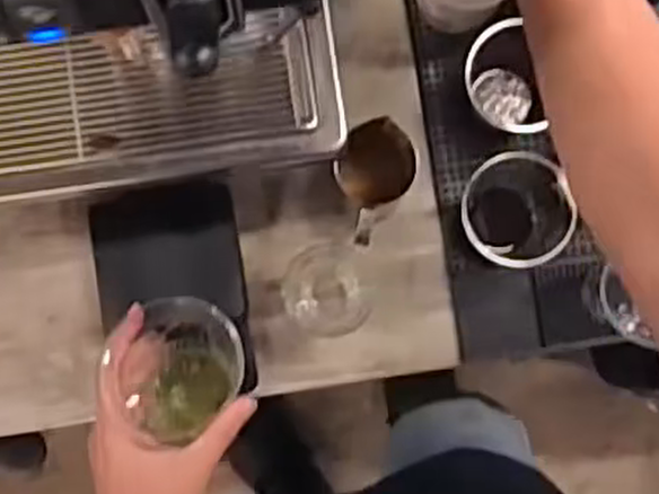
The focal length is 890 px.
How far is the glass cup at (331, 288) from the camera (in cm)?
80.0
